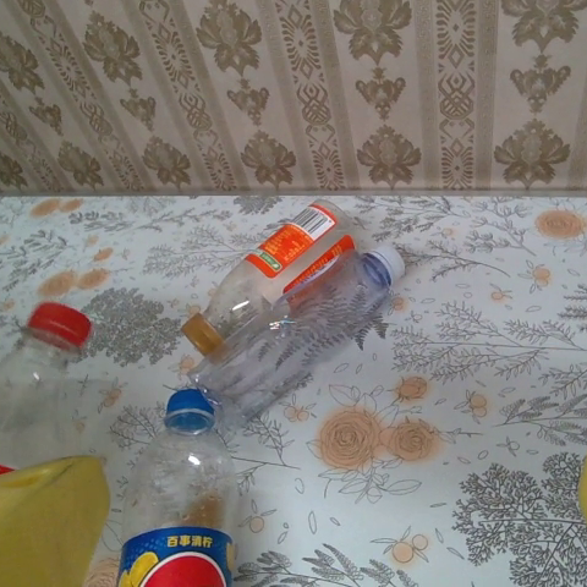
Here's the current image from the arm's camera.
- Question for the scene: gripper goes 50 cm ahead in its facing direction — is the orange-labelled bottle at (291,251) still beyond it? Yes or no?
- No
- how far sideways is the orange-labelled bottle at (291,251) from the tool tip
- Left 3.5 cm
